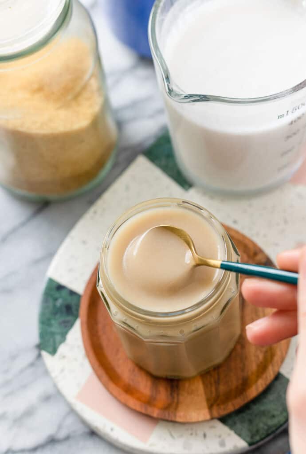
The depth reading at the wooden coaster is 519mm.
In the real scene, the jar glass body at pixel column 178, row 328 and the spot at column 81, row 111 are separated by 178mm, point to point.
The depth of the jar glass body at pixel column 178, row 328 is 453mm.
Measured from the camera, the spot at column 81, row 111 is 561mm away.
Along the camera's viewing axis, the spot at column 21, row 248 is 609mm out.
